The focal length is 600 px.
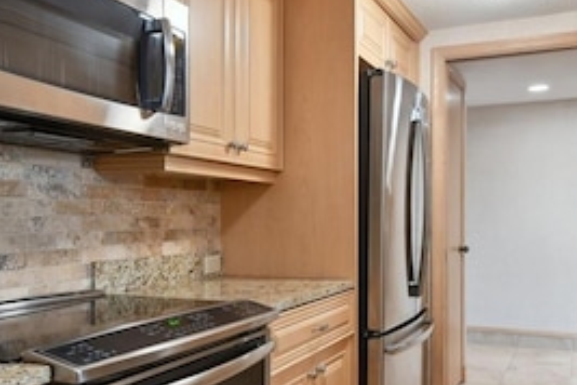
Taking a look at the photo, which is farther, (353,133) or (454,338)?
(454,338)

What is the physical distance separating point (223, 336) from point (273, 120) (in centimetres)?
120

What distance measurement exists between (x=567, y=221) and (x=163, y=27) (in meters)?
4.42

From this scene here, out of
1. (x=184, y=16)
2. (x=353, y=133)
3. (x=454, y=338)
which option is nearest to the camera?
(x=184, y=16)

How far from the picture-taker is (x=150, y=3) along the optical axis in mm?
1690

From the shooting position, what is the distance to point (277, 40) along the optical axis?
2532mm

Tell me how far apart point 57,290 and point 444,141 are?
223cm

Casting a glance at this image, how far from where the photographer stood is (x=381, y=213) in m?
2.42

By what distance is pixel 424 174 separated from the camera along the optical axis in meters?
2.87

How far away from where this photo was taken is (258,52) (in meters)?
2.39

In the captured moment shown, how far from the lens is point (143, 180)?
7.29ft

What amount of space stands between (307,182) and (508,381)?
98.5 inches

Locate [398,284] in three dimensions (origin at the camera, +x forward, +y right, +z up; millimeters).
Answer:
(2547, 482, -397)

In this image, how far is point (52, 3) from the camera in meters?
1.43

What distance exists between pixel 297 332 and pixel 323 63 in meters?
1.13

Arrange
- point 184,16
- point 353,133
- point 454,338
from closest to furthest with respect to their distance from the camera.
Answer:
point 184,16
point 353,133
point 454,338

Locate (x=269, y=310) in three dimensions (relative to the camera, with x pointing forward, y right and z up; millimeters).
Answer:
(1691, -49, -333)

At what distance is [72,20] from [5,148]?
45 cm

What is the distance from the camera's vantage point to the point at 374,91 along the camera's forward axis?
2488mm

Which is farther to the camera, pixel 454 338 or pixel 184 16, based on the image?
pixel 454 338

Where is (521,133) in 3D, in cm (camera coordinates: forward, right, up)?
(523, 209, 53)

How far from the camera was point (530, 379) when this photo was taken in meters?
4.05
